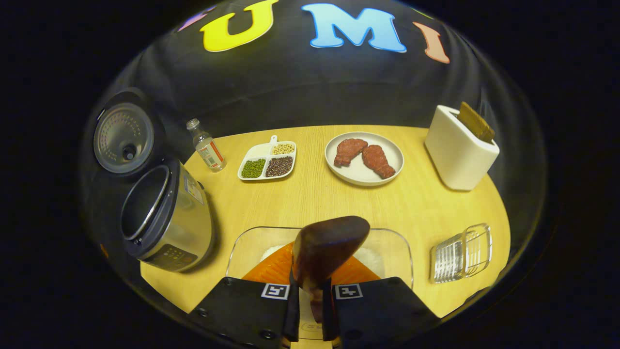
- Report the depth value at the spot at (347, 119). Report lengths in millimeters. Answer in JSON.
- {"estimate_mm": 595}
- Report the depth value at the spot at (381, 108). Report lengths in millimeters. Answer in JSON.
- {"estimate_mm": 541}
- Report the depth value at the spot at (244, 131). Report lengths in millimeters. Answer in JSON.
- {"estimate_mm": 643}
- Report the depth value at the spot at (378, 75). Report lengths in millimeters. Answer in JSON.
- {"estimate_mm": 434}
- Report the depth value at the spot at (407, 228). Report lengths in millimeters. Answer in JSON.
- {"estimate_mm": 248}
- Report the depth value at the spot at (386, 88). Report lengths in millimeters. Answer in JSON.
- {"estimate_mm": 472}
